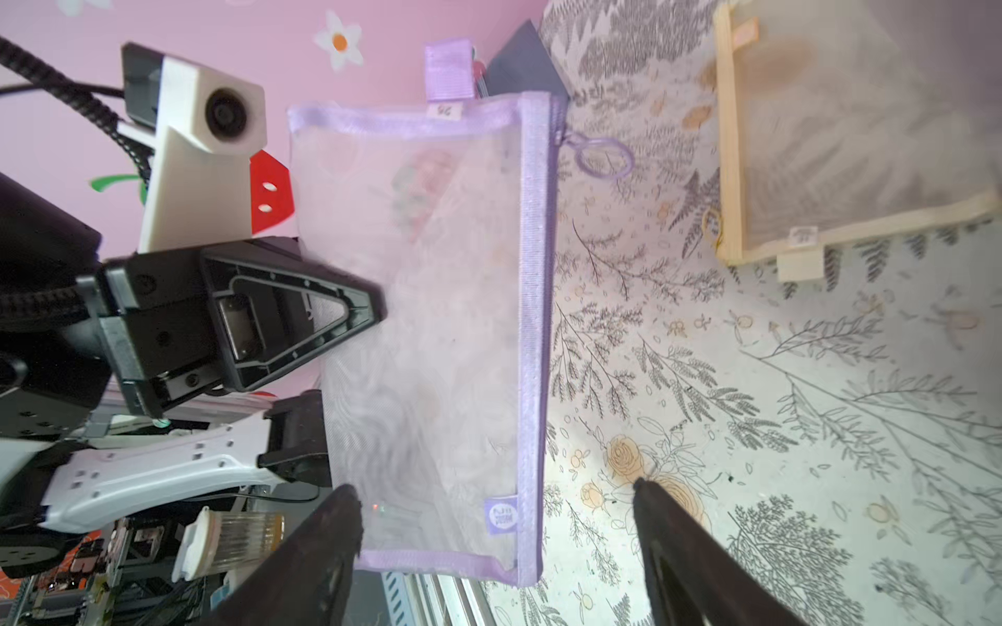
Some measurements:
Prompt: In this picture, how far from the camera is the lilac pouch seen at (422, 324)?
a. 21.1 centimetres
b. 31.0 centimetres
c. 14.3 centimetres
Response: c

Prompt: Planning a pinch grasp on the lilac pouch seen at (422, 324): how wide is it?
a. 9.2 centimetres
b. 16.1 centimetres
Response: a

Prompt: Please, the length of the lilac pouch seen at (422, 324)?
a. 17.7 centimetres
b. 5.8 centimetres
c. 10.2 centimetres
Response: a

